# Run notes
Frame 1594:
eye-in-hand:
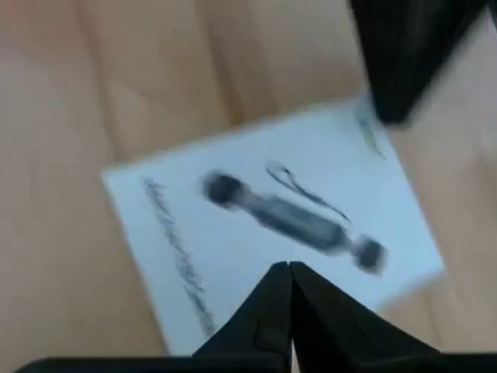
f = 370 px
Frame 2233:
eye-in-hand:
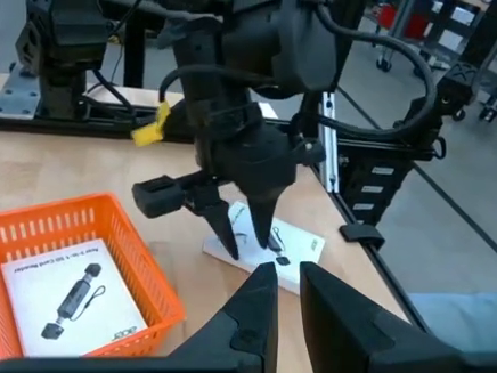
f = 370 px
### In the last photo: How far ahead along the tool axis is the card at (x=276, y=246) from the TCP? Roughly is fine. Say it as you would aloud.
twenty-eight centimetres

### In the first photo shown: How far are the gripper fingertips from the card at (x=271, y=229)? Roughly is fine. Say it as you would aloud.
four centimetres

